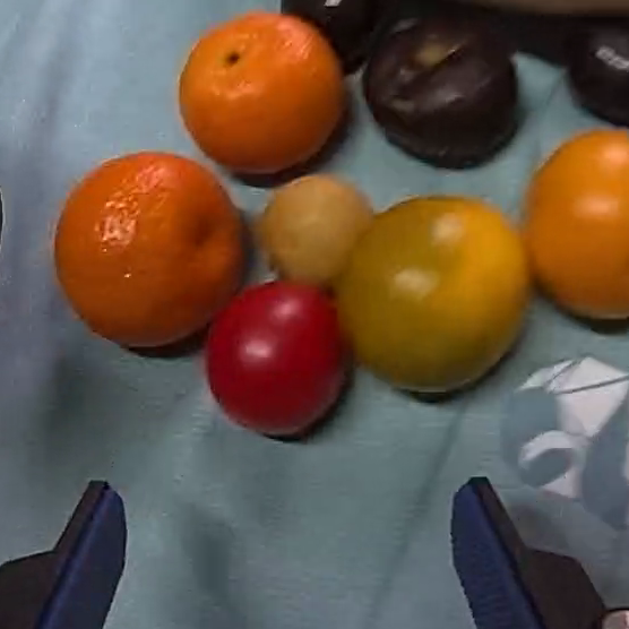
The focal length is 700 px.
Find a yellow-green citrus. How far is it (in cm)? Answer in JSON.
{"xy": [432, 293], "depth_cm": 12.8}
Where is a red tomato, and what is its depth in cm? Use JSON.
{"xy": [276, 355], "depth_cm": 14.1}
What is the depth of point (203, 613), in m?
0.143
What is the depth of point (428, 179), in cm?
17.5
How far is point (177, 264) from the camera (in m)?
0.150
